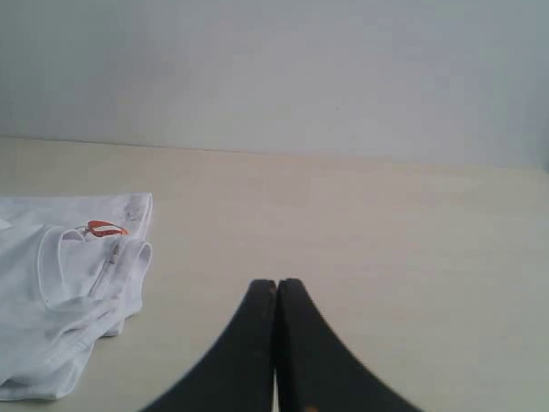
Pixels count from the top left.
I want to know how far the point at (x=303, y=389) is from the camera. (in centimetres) 7.0
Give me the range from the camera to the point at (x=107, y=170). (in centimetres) 60.8
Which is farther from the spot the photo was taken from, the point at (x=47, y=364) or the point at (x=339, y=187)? point at (x=339, y=187)
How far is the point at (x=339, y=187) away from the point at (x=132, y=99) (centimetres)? 32.6
